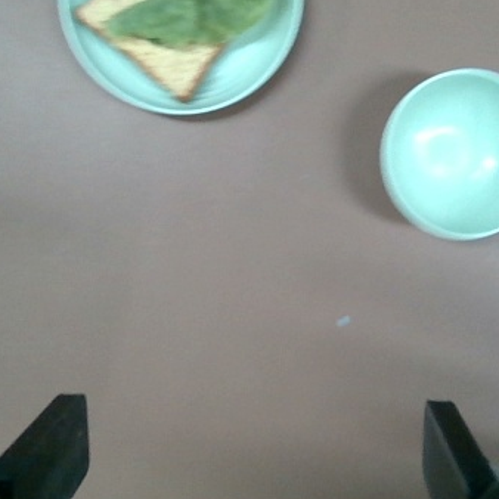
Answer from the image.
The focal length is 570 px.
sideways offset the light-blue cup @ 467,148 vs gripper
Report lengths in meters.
0.162 m right.
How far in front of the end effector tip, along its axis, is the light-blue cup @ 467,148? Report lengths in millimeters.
345 mm.
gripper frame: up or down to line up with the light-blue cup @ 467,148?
Up.
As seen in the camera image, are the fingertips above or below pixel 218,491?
Above.
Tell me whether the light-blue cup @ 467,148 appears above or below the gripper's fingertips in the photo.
Above.
